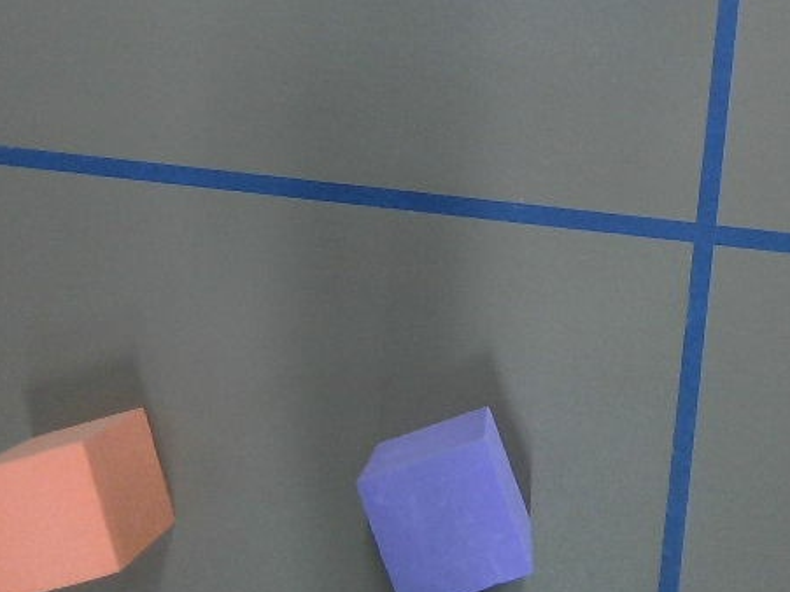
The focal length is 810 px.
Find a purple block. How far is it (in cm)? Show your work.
Pixel: (440, 494)
Opposite edges: (375, 536), (518, 487)
Size in the image = sqrt((518 - 375)^2 + (536 - 487)^2) = 151 px
Physical size: about 6.5 cm
Depth = focal length * physical size / size in the image = 810 * 6.5 / 151 = 34.9 cm
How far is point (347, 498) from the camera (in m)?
0.41
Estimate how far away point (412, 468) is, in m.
0.35
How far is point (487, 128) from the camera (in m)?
0.42
